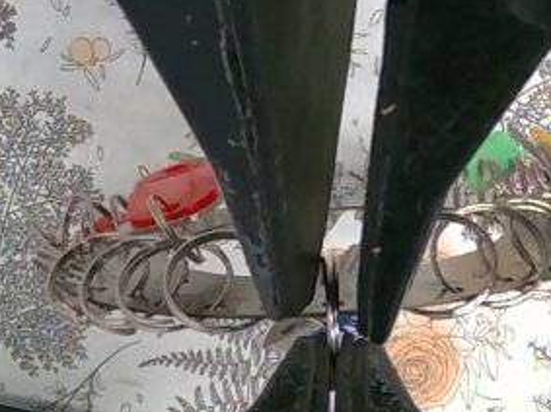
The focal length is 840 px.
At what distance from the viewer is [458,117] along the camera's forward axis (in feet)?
0.287

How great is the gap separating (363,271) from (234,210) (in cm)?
2.0

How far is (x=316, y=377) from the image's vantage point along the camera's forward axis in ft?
0.376

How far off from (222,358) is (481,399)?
116 mm

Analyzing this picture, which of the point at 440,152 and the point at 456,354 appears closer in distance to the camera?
the point at 440,152

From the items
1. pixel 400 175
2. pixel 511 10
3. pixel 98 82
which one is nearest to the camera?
pixel 511 10

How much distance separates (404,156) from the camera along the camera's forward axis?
3.72 inches

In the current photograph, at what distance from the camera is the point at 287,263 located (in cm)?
12.3

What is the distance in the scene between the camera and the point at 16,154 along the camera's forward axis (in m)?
0.354

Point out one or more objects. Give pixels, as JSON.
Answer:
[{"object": "red key", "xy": [172, 189]}, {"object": "green key", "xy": [493, 158]}, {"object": "coiled rings", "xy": [148, 276]}]

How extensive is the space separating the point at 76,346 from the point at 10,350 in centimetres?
2.8

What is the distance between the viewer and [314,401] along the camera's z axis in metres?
0.104

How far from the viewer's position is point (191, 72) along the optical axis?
9.5 centimetres

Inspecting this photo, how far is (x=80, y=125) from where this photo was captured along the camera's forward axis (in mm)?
351

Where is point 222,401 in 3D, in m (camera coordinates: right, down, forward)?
(-0.022, 0.086, 0.369)

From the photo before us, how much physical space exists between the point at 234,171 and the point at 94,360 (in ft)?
0.920

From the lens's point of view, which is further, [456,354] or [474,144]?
[456,354]

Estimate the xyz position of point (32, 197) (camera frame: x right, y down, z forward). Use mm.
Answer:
(-99, -3, 357)
